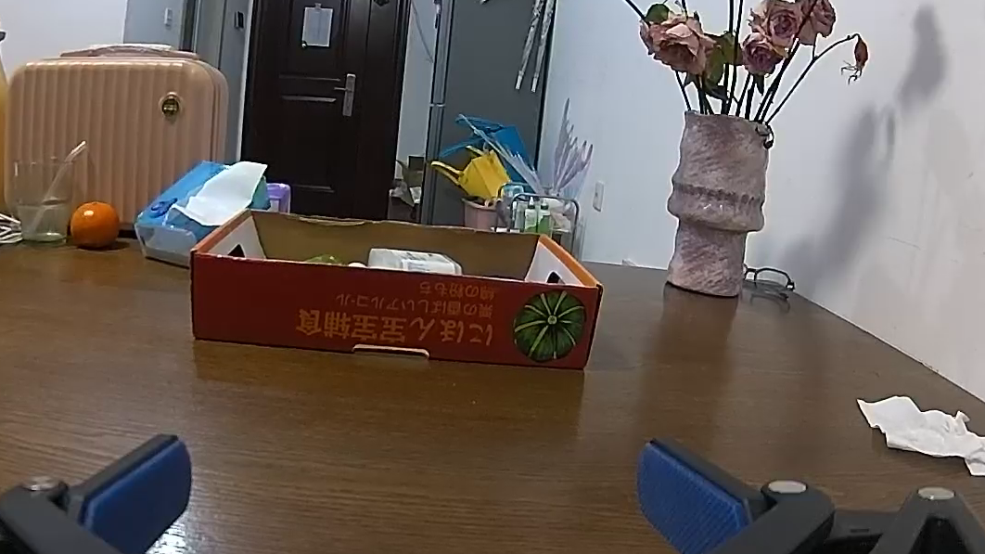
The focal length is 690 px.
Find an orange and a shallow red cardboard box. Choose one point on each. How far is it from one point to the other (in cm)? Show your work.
Orange: at (94, 225), depth ~ 78.5 cm
Shallow red cardboard box: at (398, 321), depth ~ 53.7 cm
Gap across the image ~ 39.6 cm
Depth gap = 78.5 - 53.7 = 24.8 cm
Straight-line distance = sqrt(gap across the image**2 + depth gap**2) = sqrt(39.6**2 + 24.8**2) = 46.7 cm
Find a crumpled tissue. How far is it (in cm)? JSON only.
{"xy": [934, 431], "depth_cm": 44.0}
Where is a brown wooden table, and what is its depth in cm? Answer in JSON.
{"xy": [367, 428], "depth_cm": 42.7}
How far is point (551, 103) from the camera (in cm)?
314.3
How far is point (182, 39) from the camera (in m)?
3.719
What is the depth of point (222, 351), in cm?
52.3
